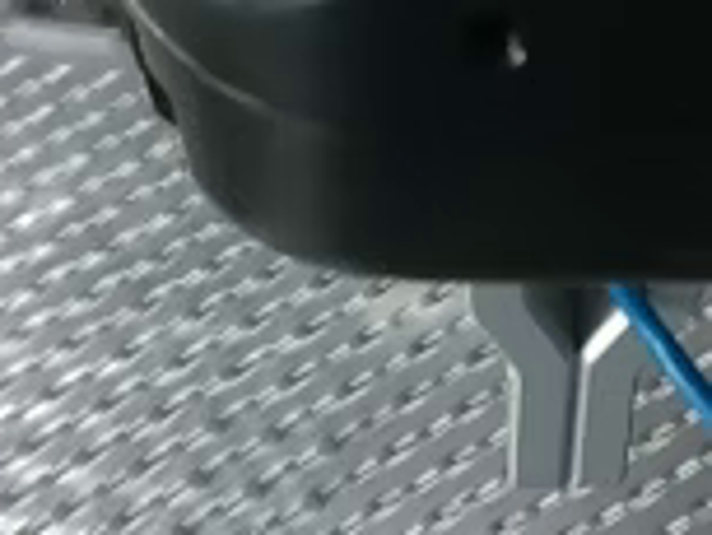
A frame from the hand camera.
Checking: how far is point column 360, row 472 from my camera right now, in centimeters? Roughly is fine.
45 centimeters
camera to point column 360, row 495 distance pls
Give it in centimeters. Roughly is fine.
44 centimeters
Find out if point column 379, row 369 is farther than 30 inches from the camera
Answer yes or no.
No
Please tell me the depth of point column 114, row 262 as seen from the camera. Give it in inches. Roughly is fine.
20 inches
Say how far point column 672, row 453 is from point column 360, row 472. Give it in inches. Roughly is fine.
4 inches
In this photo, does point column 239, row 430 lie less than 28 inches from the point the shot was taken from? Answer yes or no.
Yes
